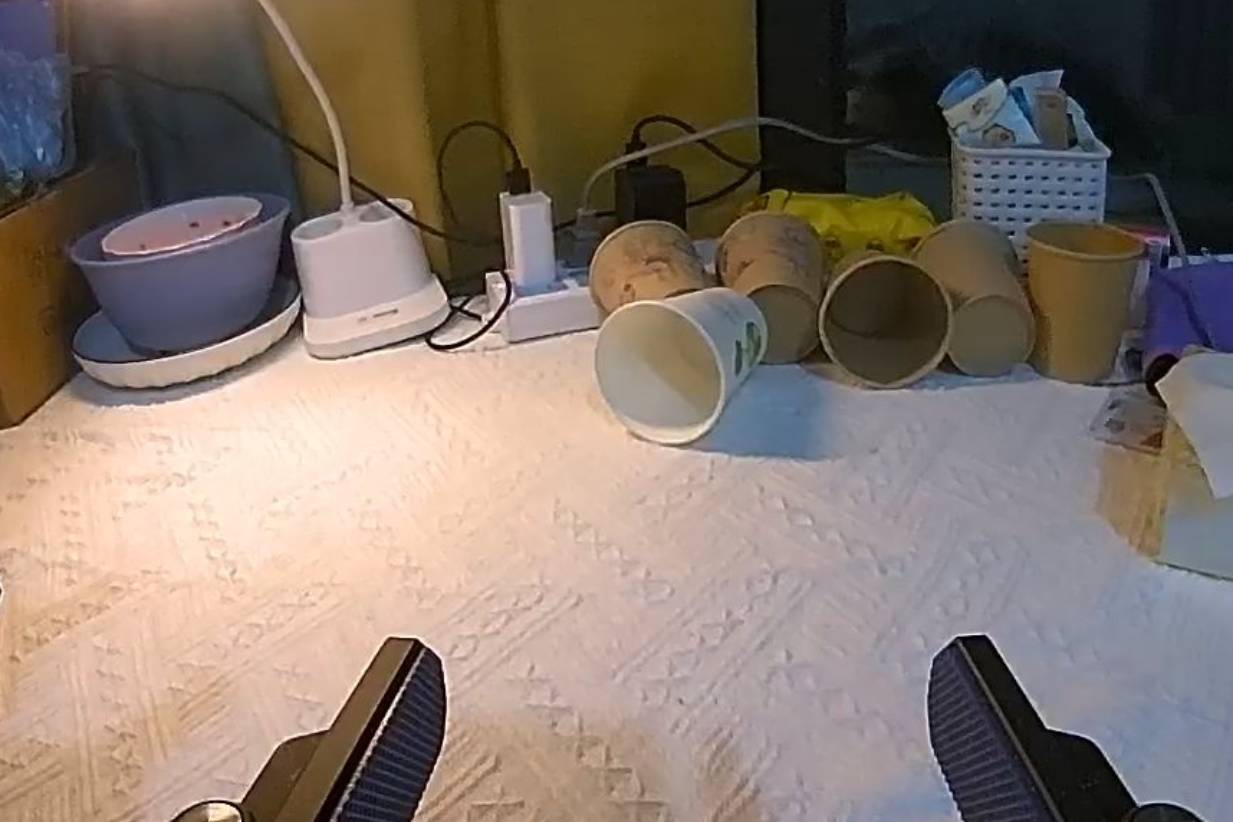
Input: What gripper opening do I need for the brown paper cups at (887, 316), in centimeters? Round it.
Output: 7 centimeters, roughly.
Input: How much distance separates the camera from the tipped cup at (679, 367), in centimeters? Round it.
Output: The tipped cup at (679, 367) sits about 44 centimeters away.
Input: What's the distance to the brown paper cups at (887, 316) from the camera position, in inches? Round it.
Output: Approximately 20 inches.
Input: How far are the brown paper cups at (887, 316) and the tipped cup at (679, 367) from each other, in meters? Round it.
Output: About 0.14 meters.
